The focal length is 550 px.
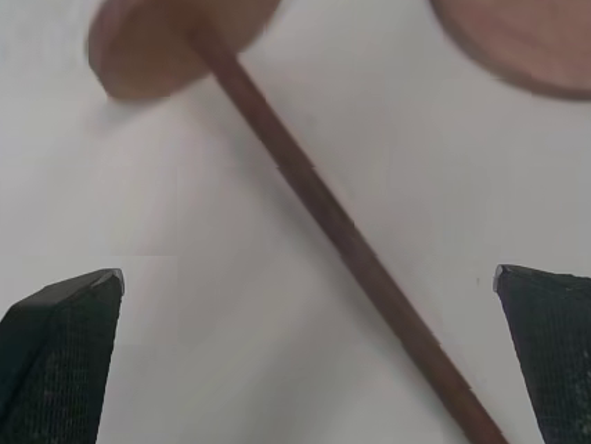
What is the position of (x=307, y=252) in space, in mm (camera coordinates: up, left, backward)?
(-13, -5, -225)

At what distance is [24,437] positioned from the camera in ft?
0.201

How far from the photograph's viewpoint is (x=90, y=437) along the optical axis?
0.272 feet

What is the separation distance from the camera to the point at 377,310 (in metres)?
0.218

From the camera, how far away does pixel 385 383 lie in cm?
21.0

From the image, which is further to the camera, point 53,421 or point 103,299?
point 103,299

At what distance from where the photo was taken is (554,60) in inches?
9.89

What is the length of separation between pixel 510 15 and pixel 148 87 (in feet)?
0.549

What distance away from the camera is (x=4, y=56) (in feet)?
0.844

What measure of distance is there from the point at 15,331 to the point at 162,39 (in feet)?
0.493

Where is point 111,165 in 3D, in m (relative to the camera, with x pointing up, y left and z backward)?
(0.025, 0.082, -0.240)

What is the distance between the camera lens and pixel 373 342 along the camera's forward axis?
0.704 feet

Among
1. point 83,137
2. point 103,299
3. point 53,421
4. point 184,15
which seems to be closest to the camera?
point 53,421

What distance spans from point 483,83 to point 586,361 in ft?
0.669

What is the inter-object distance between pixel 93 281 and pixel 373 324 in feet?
0.477

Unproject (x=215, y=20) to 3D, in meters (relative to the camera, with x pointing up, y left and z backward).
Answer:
(0.077, 0.031, -0.207)

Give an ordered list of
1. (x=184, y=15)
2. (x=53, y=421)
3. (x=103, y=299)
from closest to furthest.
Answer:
1. (x=53, y=421)
2. (x=103, y=299)
3. (x=184, y=15)

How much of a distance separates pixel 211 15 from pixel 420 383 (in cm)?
16.0

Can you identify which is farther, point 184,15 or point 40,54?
point 40,54

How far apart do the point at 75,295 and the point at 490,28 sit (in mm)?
235

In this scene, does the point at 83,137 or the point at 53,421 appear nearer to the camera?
the point at 53,421

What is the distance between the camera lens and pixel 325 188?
0.669 feet

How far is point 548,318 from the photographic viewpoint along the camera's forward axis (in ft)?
0.288
